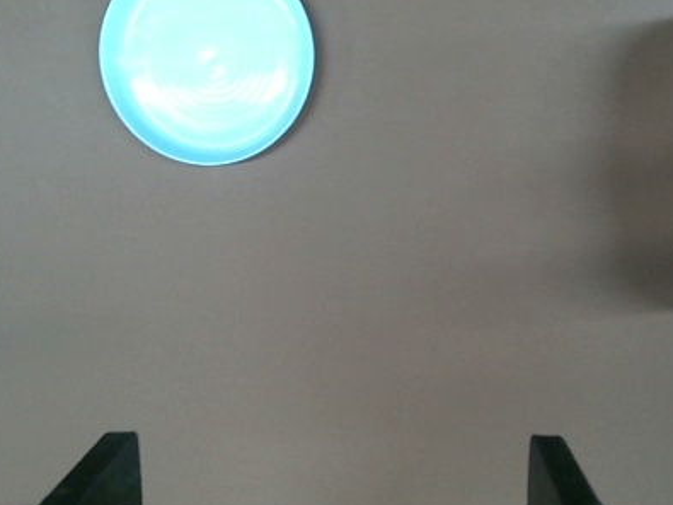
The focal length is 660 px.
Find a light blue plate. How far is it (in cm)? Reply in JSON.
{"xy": [205, 53], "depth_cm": 57.4}
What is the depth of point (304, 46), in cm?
56.4
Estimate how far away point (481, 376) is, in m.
0.61
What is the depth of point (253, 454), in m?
0.64
